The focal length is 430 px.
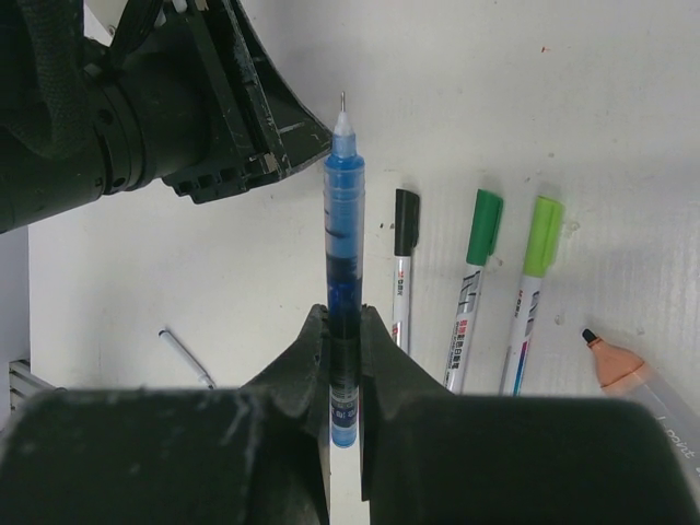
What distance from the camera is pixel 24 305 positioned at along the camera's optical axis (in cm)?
67.4

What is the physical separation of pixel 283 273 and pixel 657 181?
0.242 meters

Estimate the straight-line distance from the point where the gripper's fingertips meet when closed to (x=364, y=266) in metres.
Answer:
0.142

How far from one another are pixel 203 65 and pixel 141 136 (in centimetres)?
4.5

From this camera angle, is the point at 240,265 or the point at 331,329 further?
the point at 240,265

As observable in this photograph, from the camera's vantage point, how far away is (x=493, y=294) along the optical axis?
0.795 ft

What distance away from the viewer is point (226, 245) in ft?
1.203

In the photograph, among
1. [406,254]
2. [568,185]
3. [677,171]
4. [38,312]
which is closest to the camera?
[677,171]

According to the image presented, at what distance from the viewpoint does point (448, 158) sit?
0.254 meters

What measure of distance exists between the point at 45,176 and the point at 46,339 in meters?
0.548

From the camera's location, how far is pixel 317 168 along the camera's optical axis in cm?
30.9

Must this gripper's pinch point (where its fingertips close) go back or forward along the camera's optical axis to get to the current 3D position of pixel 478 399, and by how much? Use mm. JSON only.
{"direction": "back", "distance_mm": 115}

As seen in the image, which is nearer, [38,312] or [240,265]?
[240,265]

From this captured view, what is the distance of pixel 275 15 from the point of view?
0.326 meters

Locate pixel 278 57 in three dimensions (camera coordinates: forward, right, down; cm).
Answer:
(32.6, -5.7, -16.0)

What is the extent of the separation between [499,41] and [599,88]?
0.200ft

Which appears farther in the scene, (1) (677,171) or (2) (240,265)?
(2) (240,265)

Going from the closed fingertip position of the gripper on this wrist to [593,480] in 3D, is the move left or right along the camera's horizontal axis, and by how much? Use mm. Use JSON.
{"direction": "right", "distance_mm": 19}

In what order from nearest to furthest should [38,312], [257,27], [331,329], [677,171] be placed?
[331,329]
[677,171]
[257,27]
[38,312]

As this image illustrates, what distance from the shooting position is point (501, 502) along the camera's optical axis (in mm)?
29

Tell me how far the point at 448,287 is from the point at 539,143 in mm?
94

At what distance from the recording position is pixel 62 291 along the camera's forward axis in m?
0.548

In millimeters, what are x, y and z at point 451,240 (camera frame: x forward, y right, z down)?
(255, 60, -15)

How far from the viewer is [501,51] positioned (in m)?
0.235

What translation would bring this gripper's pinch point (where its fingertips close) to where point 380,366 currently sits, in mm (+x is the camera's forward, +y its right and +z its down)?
(-58, 8, 4)

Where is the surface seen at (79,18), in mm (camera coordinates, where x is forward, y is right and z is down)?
(132, -85, -78)

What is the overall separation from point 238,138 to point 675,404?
0.779 ft
